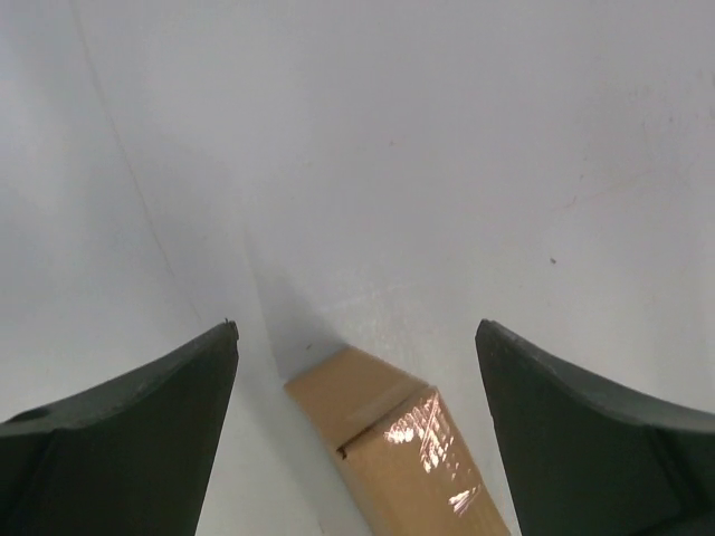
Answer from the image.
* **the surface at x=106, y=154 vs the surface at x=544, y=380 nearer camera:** the surface at x=544, y=380
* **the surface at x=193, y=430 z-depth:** 11 cm
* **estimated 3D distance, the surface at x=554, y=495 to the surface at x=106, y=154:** 25 cm
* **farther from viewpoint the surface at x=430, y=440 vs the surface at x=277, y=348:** the surface at x=277, y=348
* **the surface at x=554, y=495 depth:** 9 cm
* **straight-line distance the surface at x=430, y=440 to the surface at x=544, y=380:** 11 cm
